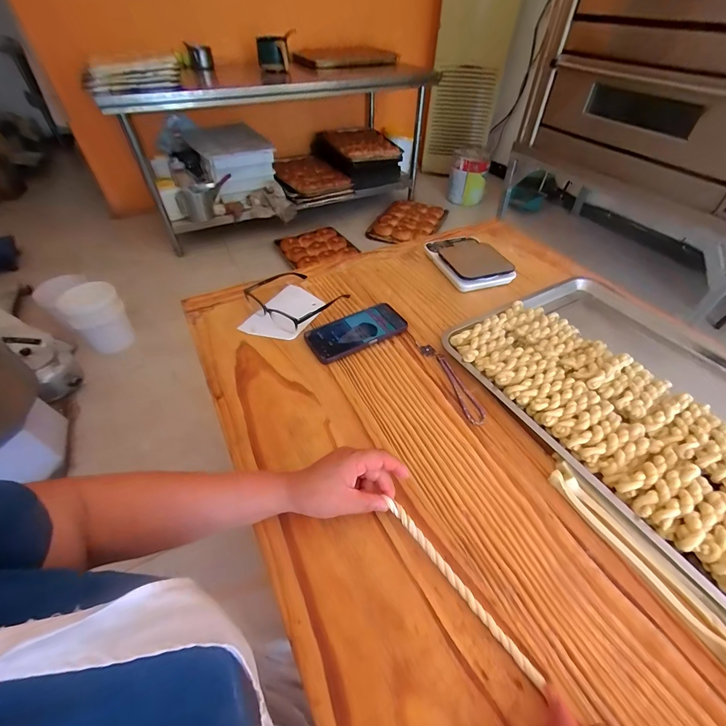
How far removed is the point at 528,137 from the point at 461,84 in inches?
30.39

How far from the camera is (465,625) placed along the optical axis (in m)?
0.326

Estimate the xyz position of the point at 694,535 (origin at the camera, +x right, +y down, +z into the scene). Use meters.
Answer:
(0.327, 0.170, 0.351)

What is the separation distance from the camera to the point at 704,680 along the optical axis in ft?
0.983

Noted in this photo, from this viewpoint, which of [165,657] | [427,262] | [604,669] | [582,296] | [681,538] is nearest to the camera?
[165,657]

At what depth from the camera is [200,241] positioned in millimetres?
2139

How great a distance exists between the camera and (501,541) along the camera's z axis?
1.241ft

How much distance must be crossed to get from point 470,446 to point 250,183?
2.346m

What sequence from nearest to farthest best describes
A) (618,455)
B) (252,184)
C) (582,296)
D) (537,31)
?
(618,455), (582,296), (537,31), (252,184)

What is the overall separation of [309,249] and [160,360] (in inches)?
39.73

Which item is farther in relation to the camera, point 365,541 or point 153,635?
point 365,541

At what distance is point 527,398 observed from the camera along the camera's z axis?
0.468 m

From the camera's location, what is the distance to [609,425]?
1.438ft

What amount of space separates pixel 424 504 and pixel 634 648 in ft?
0.698

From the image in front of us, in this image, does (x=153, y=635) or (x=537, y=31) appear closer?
(x=153, y=635)

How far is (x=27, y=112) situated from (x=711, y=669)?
9.981 ft

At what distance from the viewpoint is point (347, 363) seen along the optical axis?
542mm

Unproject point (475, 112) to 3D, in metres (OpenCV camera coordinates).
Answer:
(0.694, -1.555, 2.205)

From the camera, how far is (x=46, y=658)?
0.598 feet

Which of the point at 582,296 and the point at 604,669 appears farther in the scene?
the point at 582,296

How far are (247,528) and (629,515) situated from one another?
0.454m

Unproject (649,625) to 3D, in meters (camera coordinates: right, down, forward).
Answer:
(0.263, 0.241, 0.327)

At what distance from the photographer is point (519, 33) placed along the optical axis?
187.5cm
